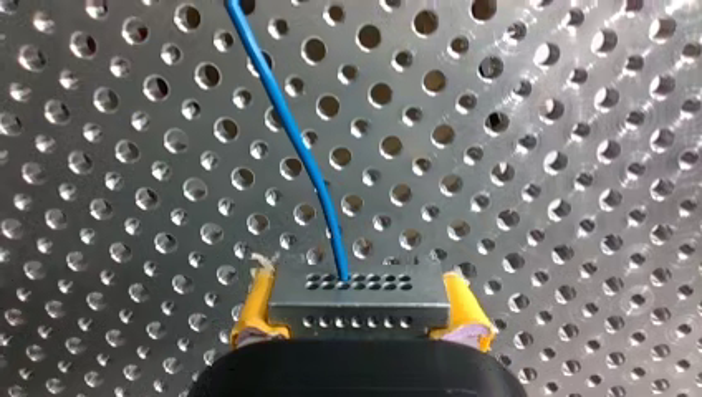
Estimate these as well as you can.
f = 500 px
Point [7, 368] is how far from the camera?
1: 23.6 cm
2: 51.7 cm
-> 1
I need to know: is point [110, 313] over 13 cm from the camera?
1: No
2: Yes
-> 2
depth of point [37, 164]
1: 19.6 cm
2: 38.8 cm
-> 1
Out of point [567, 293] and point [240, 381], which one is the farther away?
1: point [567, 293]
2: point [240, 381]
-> 1
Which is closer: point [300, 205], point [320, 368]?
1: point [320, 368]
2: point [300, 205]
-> 1
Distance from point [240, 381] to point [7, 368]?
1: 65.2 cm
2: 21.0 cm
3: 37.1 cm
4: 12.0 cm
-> 2
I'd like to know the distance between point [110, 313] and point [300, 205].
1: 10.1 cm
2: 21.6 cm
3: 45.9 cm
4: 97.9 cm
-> 1
